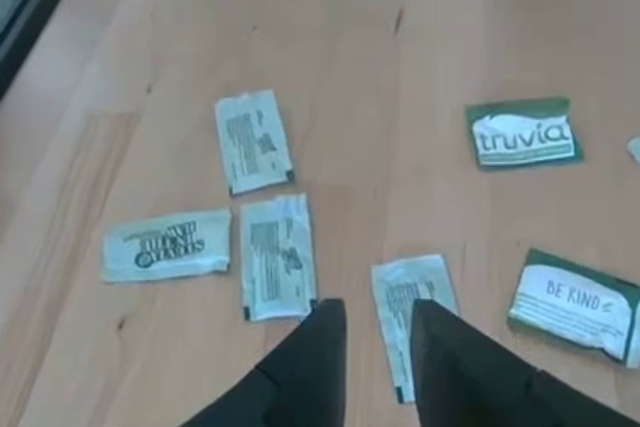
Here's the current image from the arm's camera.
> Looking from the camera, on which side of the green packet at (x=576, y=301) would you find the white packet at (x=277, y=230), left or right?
left
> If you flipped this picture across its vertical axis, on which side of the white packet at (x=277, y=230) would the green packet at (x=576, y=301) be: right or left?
left
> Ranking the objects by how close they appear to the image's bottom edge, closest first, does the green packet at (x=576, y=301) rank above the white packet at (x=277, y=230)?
yes
